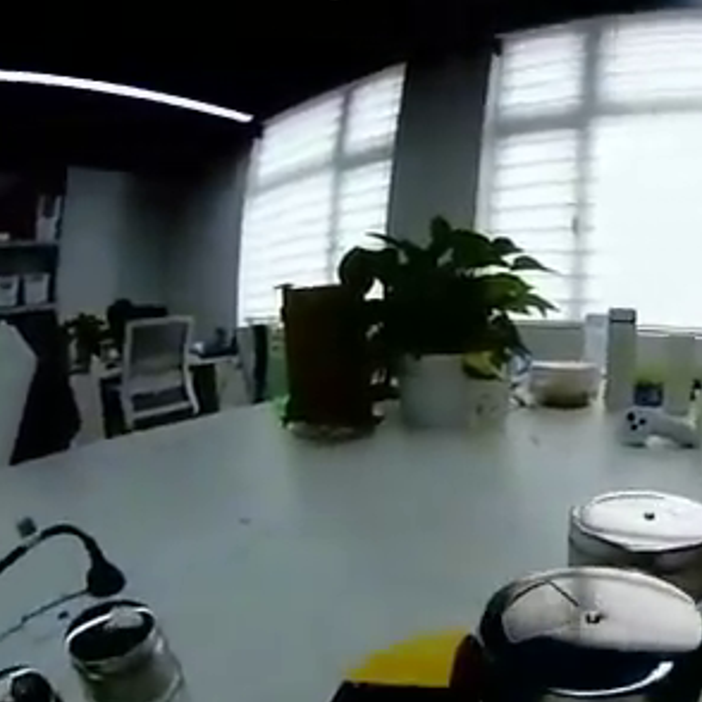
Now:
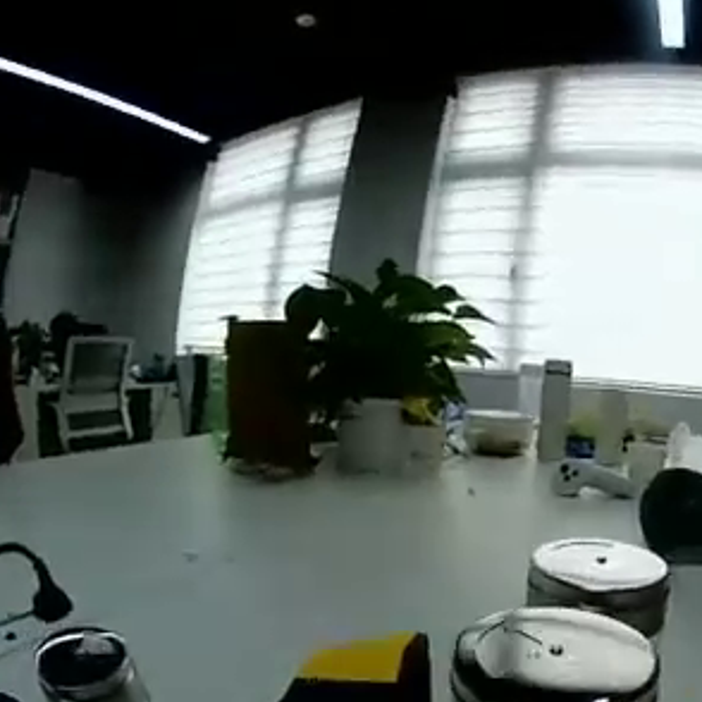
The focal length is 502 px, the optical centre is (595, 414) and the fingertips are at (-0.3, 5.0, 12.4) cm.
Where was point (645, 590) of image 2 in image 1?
[696, 550]
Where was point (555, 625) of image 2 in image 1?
[595, 588]
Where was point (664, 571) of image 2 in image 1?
out of view
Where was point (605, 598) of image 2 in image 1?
[651, 558]
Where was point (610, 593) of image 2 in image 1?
[656, 553]
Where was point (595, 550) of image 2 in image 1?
[645, 504]
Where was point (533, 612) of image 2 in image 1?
[573, 573]
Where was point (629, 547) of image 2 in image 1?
[682, 501]
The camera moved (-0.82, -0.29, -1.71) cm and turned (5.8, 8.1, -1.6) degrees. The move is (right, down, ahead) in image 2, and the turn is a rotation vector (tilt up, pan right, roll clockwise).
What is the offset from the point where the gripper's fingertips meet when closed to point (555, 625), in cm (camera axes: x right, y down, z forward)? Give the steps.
In image 1: (595, 588)
Lens distortion: large, but it has little effect on this depth
With the camera's turn undone = (595, 588) rotated by (-5.8, -8.1, 1.6) degrees = (516, 648)
Shift in x = 516 − 555 = -39 px
Pixels from centre = 516 − 595 = -79 px
Depth = (focal length × move right − pixels from centre × move ahead) / shift = (502 × (-0.82) − (-79) × (-1.71)) / (-39) = (-411.64 − 135.09) / (-39) = -546.73 / (-39) = 14.0 cm
Right of the camera ≈ -1.2 cm
Down from the camera ≈ 6.3 cm
From the fingertips = (right, down, depth) − fingertips = (-1.2, 6.3, 14.0) − (-0.3, 5.0, 12.4) = (-0.9, 1.3, 1.6) cm
Would closing now pinch that exact spot? no
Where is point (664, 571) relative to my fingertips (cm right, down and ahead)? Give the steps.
In image 1: out of view, so can't triangulate
Estimated depth ≈ 18.3 cm
Right of the camera ≈ 2.6 cm
Down from the camera ≈ 6.0 cm
From the fingertips = (right, down, depth) − fingertips = (2.6, 6.0, 18.3) − (-0.3, 5.0, 12.4) = (2.9, 1.0, 5.9) cm
Would closing now pinch that exact spot? no
